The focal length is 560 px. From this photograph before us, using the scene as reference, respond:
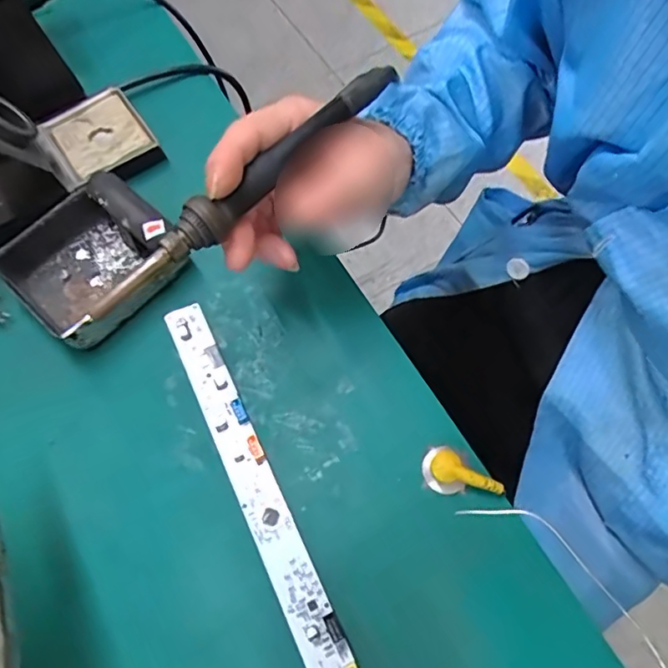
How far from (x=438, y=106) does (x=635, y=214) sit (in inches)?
5.18

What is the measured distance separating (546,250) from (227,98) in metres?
0.296

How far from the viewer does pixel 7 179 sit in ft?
1.289

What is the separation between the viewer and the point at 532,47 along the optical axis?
377 mm

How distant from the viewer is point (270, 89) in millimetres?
1252

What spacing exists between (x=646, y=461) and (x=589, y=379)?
0.072m

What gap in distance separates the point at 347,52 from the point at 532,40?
117.7 cm

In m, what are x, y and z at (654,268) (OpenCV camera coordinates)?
(0.184, -0.038, 0.321)

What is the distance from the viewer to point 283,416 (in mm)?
319

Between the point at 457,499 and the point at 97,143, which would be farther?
the point at 97,143

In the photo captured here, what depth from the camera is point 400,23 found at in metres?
1.420

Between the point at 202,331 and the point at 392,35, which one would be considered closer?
the point at 202,331

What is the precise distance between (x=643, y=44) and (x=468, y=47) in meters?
0.127

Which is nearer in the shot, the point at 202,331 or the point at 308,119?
the point at 308,119

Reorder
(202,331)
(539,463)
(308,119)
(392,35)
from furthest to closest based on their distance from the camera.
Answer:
(392,35) → (539,463) → (202,331) → (308,119)

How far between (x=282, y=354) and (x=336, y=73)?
1246 mm

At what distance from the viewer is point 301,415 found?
319 mm

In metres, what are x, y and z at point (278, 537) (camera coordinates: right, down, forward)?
(-0.028, 0.102, 0.283)

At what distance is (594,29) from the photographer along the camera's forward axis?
295mm

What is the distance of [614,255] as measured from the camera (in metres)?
0.334

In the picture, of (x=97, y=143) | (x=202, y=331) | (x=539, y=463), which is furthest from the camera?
(x=539, y=463)

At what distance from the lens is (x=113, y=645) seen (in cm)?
26.9

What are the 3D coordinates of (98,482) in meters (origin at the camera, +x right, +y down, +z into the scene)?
(-0.127, 0.080, 0.304)
